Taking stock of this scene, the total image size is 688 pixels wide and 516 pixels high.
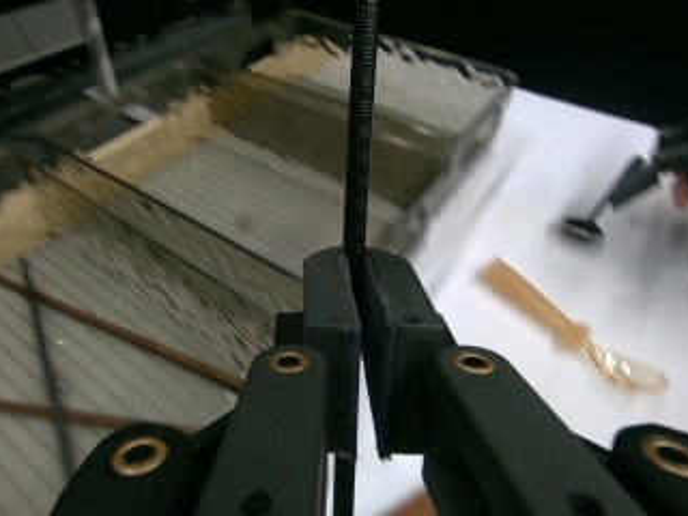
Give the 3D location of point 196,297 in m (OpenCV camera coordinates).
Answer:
(-0.084, 0.023, 0.262)

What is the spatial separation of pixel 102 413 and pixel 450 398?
253 millimetres

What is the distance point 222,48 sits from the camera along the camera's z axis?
1.464ft

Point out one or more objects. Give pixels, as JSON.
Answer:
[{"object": "thin black chopstick", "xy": [357, 130]}]

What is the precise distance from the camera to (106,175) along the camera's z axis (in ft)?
0.943

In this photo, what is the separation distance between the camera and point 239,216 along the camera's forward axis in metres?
0.382

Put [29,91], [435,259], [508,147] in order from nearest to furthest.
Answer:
[435,259] < [508,147] < [29,91]

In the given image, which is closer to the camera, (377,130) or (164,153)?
(377,130)

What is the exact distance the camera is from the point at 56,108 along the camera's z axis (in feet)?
5.170

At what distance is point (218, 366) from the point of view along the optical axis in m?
0.281

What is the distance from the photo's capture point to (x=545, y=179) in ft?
1.490

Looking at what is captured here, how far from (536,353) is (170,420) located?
23.4cm

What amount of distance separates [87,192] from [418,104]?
0.345m

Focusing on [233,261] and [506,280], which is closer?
[233,261]

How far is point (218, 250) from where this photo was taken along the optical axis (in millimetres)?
270

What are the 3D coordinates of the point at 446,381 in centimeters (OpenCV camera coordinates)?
(1.4, 1.8, 6.8)

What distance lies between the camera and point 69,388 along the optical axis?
0.866 feet

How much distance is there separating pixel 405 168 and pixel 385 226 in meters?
0.049
